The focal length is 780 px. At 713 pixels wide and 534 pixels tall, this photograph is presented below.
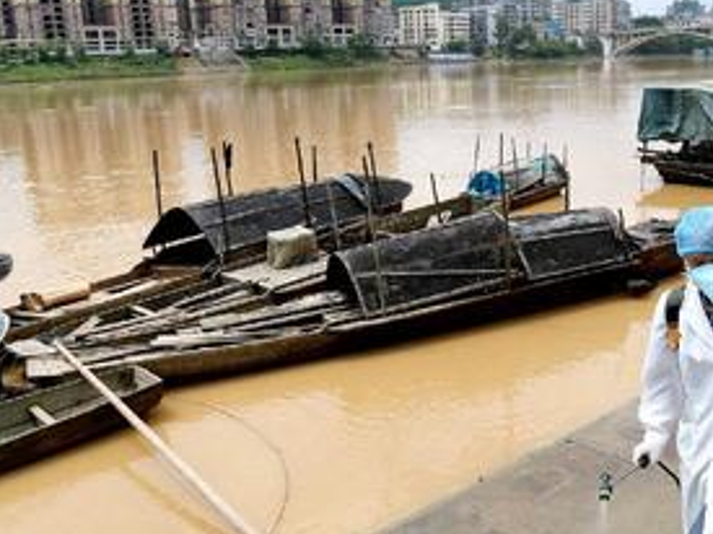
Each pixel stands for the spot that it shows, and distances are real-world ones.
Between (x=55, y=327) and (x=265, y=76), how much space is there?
68.8 meters

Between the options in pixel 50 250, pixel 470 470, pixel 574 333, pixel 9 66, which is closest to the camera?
pixel 470 470

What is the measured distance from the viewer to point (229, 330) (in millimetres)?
9670

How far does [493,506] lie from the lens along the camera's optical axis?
4.72 meters

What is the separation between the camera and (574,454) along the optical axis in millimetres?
5276

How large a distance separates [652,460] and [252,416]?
6.11 meters

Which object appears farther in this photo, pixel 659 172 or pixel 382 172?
pixel 382 172

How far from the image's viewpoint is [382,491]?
6877 millimetres

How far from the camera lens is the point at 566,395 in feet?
27.6

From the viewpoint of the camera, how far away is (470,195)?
599 inches

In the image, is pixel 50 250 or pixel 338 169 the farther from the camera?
pixel 338 169

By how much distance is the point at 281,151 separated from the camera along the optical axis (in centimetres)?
2820

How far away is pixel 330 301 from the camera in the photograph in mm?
10047

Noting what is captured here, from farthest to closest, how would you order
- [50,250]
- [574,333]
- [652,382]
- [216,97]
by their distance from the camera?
1. [216,97]
2. [50,250]
3. [574,333]
4. [652,382]

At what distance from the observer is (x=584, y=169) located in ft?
75.8

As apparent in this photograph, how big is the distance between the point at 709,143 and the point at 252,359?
1434 cm

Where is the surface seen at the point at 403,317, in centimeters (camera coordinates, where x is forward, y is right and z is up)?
(964, 61, -62)

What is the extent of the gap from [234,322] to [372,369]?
1.82 metres

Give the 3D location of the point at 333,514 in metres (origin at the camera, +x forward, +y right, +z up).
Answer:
(6.61, -0.16, -2.05)

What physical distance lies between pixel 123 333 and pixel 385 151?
1937 cm

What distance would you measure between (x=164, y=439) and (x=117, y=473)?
0.60 m

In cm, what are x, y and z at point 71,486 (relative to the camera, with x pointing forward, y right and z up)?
(757, -255, -199)

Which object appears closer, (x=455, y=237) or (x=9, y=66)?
(x=455, y=237)
